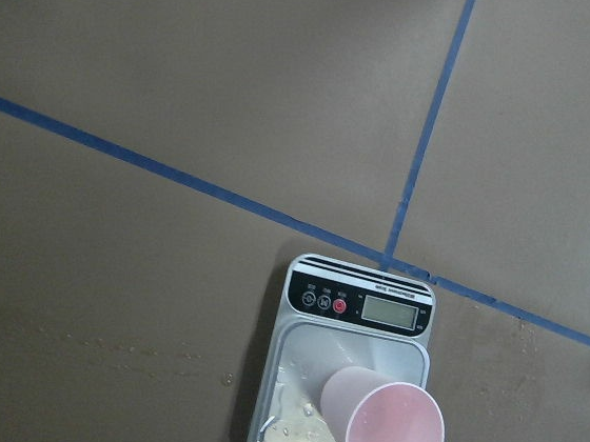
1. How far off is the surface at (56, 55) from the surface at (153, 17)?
about 3.2 in
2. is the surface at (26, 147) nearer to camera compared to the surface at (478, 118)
yes
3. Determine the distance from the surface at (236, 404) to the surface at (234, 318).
about 3.0 in
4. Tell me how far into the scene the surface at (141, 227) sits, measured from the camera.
about 16.1 in
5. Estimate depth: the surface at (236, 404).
about 16.9 in
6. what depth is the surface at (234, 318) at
about 16.9 in
